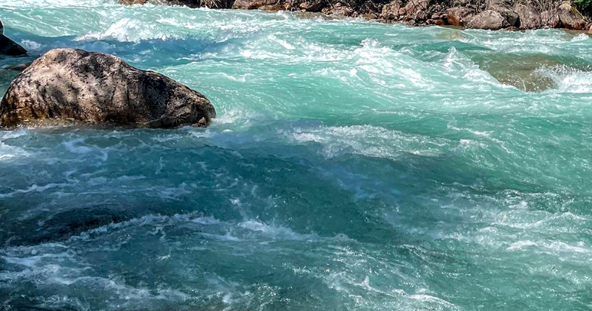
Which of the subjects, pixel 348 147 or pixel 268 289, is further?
pixel 348 147

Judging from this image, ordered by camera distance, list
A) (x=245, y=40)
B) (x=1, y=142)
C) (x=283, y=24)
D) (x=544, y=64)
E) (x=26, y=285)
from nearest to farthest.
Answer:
(x=26, y=285) → (x=1, y=142) → (x=544, y=64) → (x=245, y=40) → (x=283, y=24)

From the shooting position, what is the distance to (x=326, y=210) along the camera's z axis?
281 inches

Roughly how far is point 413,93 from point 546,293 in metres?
6.87

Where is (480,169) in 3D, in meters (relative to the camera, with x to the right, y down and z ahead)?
(2.07, 0.16, 8.16)

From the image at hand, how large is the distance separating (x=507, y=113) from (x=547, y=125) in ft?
2.50

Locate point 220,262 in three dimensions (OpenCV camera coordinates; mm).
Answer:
(-613, 868, 6008)

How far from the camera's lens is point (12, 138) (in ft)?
29.3

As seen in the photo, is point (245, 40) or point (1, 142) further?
point (245, 40)

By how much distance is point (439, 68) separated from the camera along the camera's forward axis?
543 inches

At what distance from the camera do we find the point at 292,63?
46.0 ft

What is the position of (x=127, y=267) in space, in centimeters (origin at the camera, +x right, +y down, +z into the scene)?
(-132, 88, 587)

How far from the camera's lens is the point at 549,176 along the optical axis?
7969 millimetres

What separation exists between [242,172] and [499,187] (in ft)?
9.05

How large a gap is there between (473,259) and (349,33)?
12598mm

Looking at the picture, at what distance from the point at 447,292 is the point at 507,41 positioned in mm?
12698

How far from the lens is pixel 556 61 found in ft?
44.9

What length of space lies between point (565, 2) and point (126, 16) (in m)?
12.5

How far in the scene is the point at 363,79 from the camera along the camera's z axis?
12.8m

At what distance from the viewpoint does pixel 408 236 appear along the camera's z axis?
655 cm

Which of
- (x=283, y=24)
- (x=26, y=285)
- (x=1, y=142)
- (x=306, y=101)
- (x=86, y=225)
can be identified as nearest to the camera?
(x=26, y=285)

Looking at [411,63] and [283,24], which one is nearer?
[411,63]

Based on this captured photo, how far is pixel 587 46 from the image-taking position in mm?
16634
